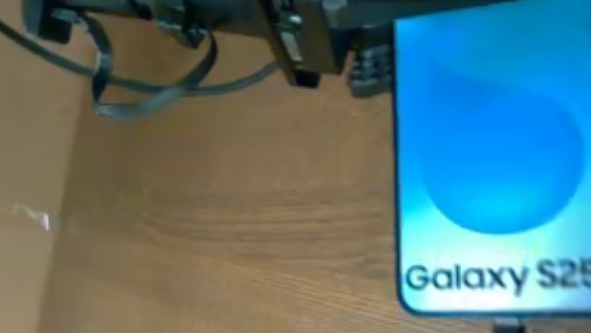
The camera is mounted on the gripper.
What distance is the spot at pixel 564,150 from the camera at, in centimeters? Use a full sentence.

Seen from the camera, the spot at pixel 564,150 lies at a depth of 23.7 cm.

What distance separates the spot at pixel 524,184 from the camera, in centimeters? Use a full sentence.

In camera coordinates, the spot at pixel 524,184 has a depth of 24.2 cm.

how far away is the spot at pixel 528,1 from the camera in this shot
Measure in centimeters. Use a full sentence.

Measured from the camera, the spot at pixel 528,1 is 25.2 cm away.

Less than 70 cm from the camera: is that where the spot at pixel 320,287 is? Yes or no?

yes

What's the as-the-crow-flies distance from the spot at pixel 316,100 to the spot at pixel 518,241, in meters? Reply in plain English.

Straight-line distance, the spot at pixel 316,100 to the spot at pixel 518,241: 0.194 m.

